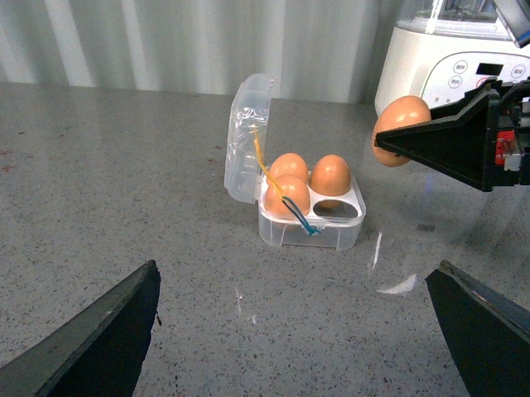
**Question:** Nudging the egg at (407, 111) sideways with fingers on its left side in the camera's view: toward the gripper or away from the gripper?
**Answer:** away from the gripper

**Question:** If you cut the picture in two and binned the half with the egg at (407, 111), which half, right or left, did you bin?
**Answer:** right

